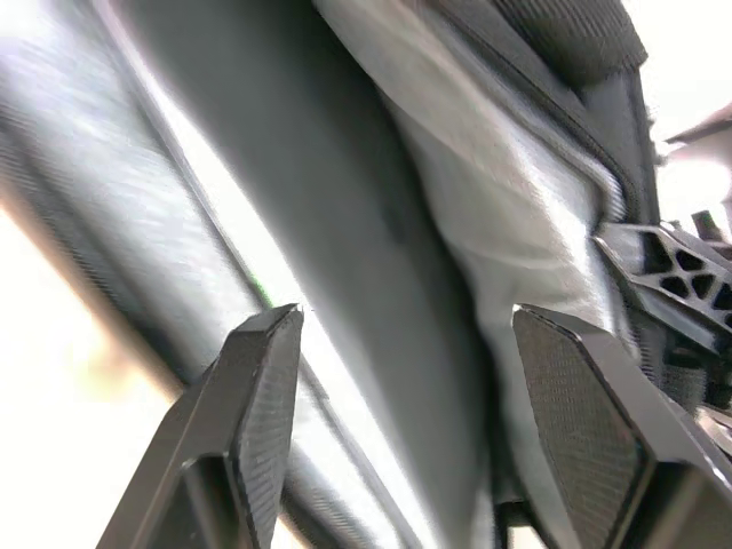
Prompt: Can you tell if the surface at (x=572, y=231) is more than 10 in away from the camera? Write 1 for yes and 0 for no.
Response: 0

Prompt: Can you tell how far the surface at (x=512, y=64) is from the camera? (Unit: inches)
Response: 4.6

Prompt: What distance separates the surface at (x=450, y=133) from the surface at (x=572, y=231)? (Unit: inches)
Response: 1.9

Prompt: Which is closer to where the photo was taken from, the surface at (x=204, y=458) or the surface at (x=713, y=332)?
Response: surface at (x=204, y=458)

